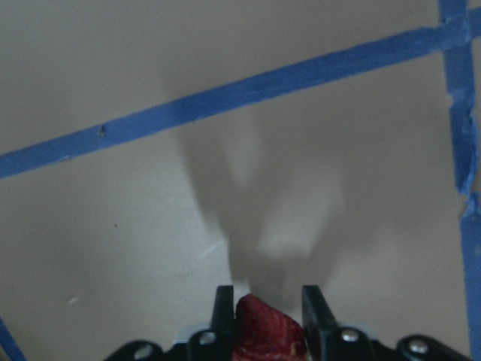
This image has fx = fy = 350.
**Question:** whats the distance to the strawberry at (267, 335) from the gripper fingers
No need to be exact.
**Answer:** 2 cm

